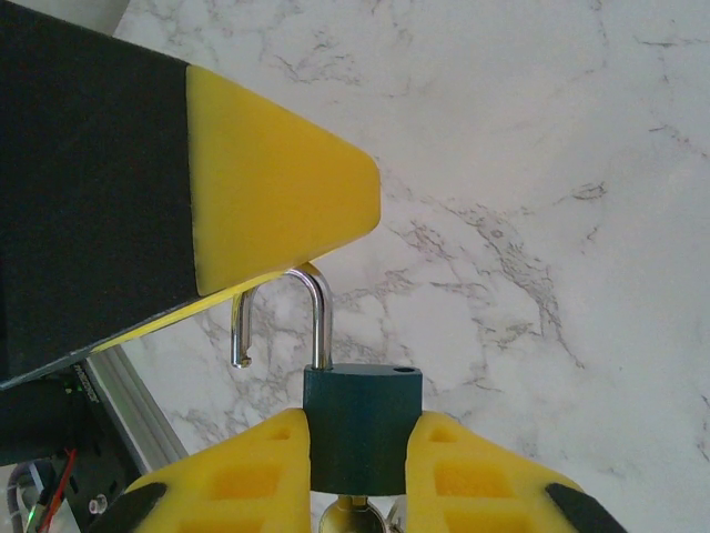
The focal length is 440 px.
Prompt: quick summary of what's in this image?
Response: Yellow gripper fingers hold a dark teal padlock with its shackle open, with a yellow and black part beside it, over a white marbled surface.

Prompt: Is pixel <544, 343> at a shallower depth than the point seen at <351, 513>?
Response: no

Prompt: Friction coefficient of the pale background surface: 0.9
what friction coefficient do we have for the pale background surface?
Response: The friction coefficient is 0.9.

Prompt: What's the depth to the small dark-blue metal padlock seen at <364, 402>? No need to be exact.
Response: 9 centimetres

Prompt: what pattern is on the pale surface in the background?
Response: grey marble-like veining

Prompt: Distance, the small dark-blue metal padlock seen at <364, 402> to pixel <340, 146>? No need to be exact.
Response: 5 centimetres

